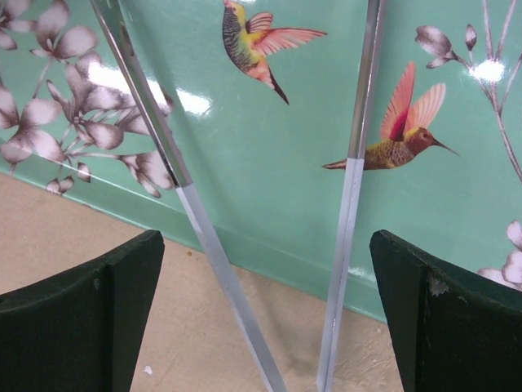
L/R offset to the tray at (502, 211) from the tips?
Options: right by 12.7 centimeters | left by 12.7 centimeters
right by 12.7 centimeters
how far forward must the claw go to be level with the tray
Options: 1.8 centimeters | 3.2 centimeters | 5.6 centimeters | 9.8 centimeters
3.2 centimeters
